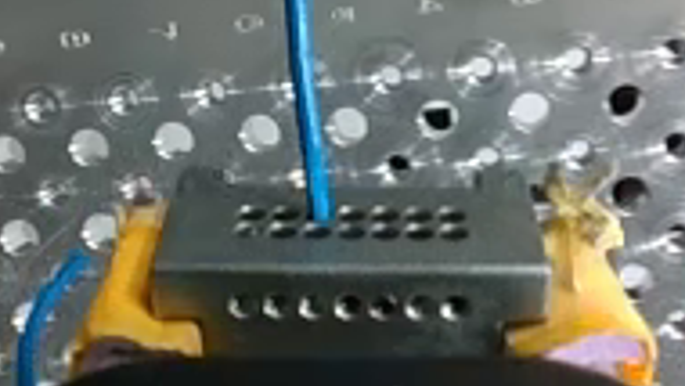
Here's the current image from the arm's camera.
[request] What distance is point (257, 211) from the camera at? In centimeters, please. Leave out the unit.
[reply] 12.8
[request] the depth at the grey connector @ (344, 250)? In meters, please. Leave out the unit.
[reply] 0.120
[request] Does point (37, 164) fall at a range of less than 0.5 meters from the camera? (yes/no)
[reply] Yes
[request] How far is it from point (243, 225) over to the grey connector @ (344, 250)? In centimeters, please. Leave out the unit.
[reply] 1.3
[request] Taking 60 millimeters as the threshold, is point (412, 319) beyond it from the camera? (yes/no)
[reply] Yes
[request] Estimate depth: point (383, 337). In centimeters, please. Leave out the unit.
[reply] 12.0
